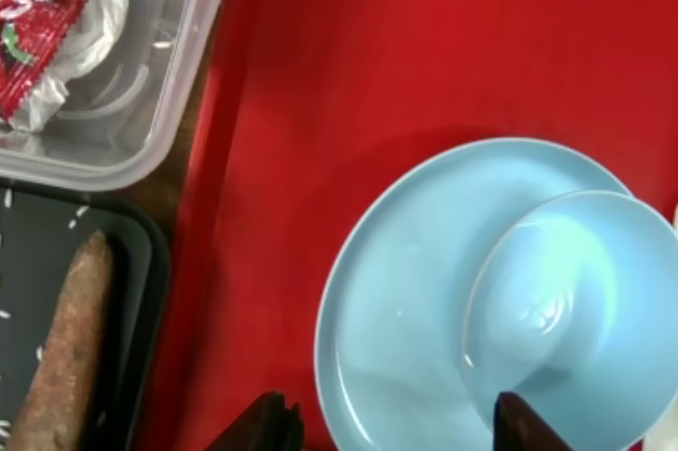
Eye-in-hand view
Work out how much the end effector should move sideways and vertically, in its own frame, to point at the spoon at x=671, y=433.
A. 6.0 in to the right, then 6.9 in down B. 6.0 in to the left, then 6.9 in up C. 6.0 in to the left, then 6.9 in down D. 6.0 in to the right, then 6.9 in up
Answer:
A
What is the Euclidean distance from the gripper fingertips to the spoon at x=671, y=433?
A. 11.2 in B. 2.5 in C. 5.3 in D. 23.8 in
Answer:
A
